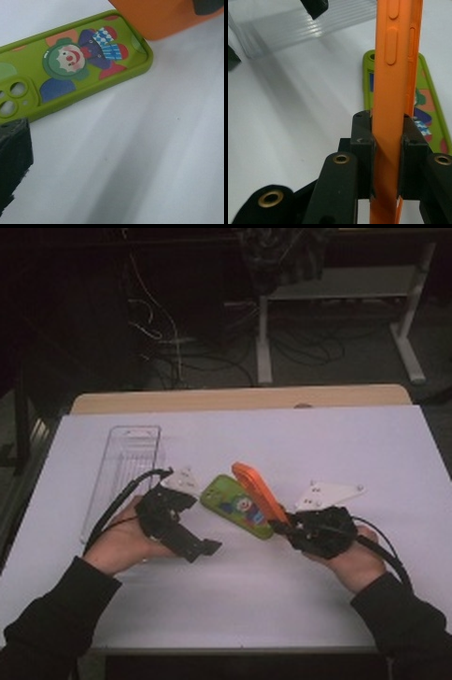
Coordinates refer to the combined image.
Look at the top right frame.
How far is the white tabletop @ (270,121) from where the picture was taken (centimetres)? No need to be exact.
21 cm.
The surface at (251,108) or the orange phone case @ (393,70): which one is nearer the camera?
The orange phone case @ (393,70).
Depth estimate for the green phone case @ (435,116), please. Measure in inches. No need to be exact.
7 in.
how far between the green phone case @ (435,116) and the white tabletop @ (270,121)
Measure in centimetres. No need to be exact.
16 cm.
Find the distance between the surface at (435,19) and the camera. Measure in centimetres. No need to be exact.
31 cm.
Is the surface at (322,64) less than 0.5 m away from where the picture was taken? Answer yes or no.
Yes.
